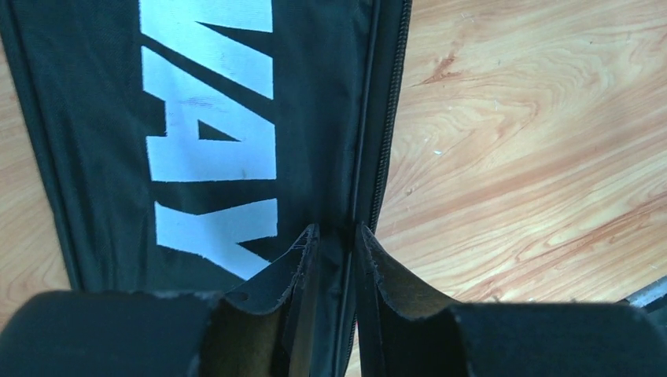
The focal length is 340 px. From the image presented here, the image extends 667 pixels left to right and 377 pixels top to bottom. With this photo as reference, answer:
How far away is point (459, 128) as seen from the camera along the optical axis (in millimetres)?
192

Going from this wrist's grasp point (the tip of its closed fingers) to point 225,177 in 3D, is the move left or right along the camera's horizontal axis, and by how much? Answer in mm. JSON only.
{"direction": "left", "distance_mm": 50}

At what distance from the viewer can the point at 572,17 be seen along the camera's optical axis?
0.201 metres

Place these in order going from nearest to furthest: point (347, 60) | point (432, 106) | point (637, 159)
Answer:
point (347, 60), point (432, 106), point (637, 159)

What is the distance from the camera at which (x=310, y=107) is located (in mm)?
159

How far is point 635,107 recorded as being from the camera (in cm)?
22.8

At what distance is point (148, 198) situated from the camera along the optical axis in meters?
0.147

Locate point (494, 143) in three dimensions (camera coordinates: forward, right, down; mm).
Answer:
(200, 92, -29)

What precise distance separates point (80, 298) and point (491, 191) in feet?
0.686

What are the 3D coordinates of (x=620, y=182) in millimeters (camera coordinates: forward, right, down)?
(236, 198, -7)

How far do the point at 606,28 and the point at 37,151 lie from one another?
308mm

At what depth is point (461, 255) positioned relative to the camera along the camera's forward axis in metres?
0.208

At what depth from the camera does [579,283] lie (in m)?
0.242

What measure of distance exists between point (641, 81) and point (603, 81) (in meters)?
0.034

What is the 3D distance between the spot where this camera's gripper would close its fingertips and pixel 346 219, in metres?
0.024

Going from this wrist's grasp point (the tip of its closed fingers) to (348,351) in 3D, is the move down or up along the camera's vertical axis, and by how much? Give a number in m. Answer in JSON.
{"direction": "down", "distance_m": 0.071}

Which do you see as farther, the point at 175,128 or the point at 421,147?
the point at 421,147

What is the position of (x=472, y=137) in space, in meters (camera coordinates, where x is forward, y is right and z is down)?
(0.195, 0.076, -0.031)

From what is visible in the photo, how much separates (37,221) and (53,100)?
5.1 centimetres

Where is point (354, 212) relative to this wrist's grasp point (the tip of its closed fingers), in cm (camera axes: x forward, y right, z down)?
(2.5, 0.9, -0.7)

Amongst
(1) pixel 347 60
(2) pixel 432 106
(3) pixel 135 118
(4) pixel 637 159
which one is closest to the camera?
(3) pixel 135 118

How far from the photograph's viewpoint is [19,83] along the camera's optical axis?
129 millimetres

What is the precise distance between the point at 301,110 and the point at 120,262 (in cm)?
10.5

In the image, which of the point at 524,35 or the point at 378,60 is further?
the point at 524,35

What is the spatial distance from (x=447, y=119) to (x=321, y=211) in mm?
88

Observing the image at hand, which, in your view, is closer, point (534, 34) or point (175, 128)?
point (175, 128)

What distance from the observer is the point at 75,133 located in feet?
0.445
